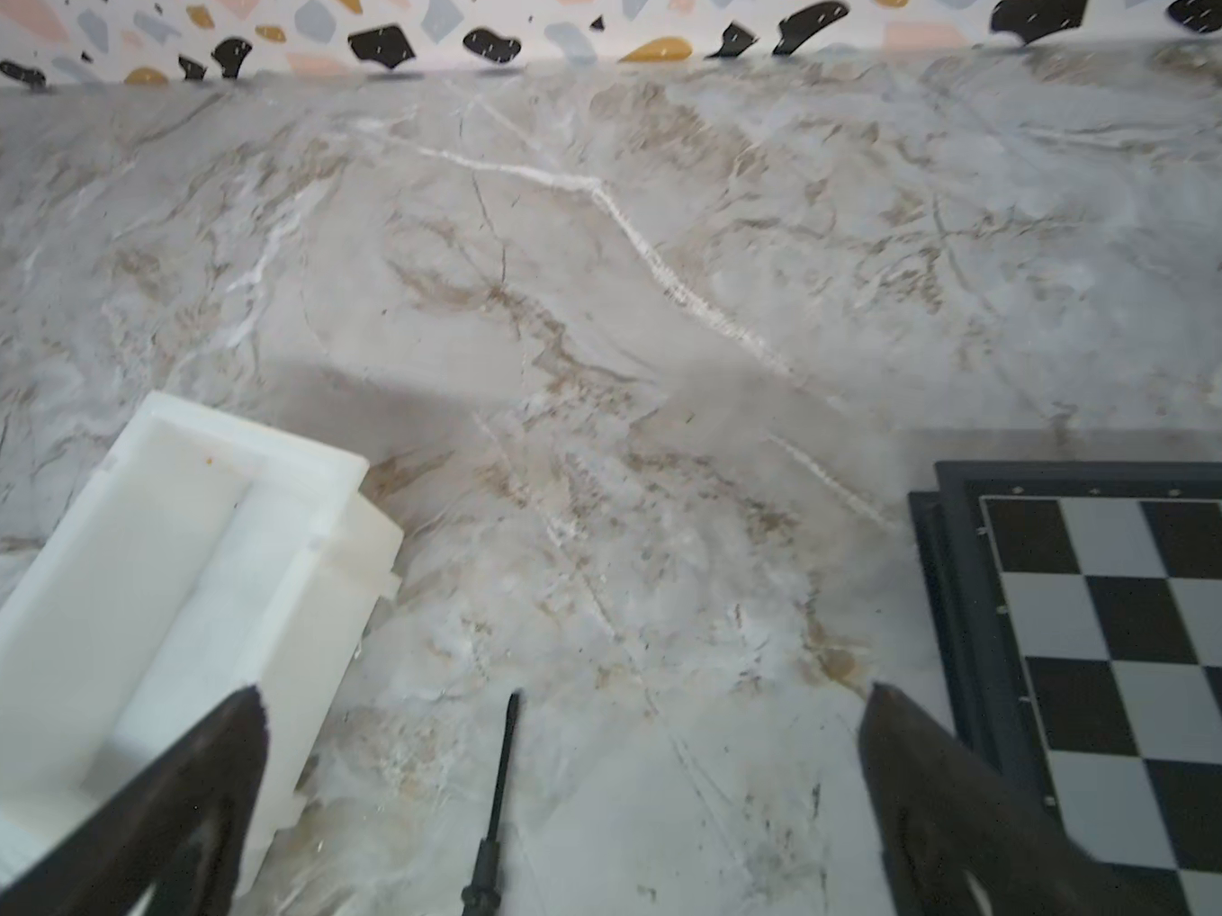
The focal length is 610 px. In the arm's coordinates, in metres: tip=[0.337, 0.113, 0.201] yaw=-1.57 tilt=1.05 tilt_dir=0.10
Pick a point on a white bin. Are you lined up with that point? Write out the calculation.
White bin: pixel (210, 573)
Where the gripper would land if it went straight down: (645, 775)
Offset right in the image ≈ -0.221 m
Offset up in the image ≈ 0.081 m
Image right, in the arm's axes = (cos(yaw), sin(yaw)) = (cos(-1.57), sin(-1.57)) = (0.001, -1.000)
Image up, in the arm's axes = (-sin(yaw), cos(yaw)) = (1.000, 0.001)
Move = offset right × image right + offset up × image up = -0.221 × (0.001, -1.000) + 0.081 × (1.000, 0.001) = (0.081, 0.221) m
Target = tip + move = (0.337, 0.113) + (0.081, 0.221) = (0.418, 0.334) m
Length of the move = √(0.081² + 0.221²) = 0.235 m
Lined up (within 0.02 m)? 0.235 ≥ 0.02, so no
